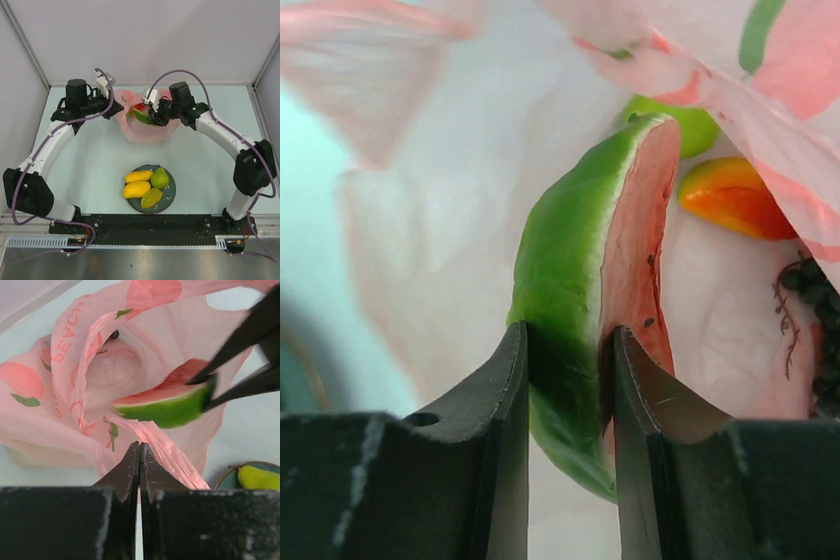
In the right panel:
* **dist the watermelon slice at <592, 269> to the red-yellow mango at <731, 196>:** 25 cm
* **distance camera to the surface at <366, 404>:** 31 cm
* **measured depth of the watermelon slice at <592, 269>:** 13 cm
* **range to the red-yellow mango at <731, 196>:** 34 cm
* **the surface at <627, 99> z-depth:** 37 cm
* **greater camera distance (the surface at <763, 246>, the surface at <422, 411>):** The surface at <763, 246>
